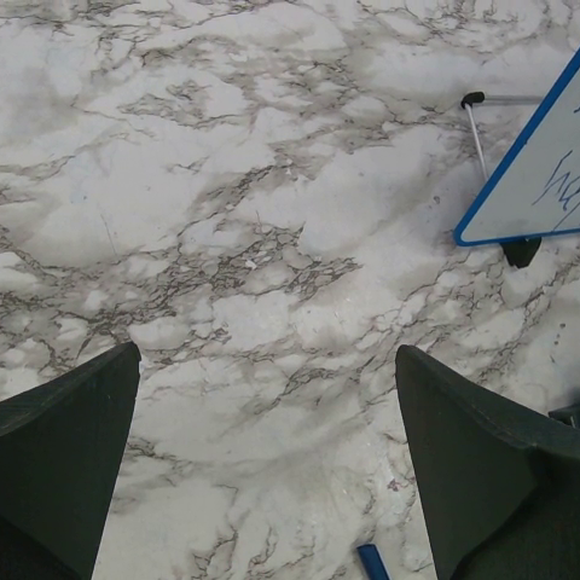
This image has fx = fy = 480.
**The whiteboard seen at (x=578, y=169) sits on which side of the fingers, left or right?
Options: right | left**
right

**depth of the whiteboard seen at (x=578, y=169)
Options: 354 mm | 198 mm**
354 mm

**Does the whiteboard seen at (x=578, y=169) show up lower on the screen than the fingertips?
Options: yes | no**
no

